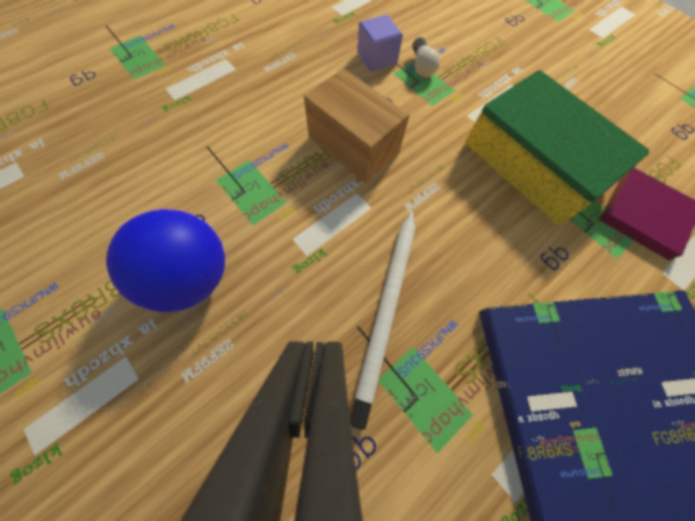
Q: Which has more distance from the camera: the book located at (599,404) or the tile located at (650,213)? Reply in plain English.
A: Comparing the tile located at (650,213) with the book located at (599,404), the object at greater depth is the tile.
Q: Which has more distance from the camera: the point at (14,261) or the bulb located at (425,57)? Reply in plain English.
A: Comparing the bulb located at (425,57) with the point at (14,261), the object at greater depth is the bulb located at (425,57).
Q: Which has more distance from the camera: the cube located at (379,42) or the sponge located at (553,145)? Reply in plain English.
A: Comparing the sponge located at (553,145) with the cube located at (379,42), the object at greater depth is the cube.
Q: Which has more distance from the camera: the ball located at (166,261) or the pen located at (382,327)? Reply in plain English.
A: Comparing the pen located at (382,327) with the ball located at (166,261), the object at greater depth is the pen.
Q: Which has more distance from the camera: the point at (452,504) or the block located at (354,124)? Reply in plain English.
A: Comparing the block located at (354,124) with the point at (452,504), the object at greater depth is the block located at (354,124).
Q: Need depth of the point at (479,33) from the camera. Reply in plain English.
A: The distance from the camera to the point at (479,33) is 29.1 centimetres.
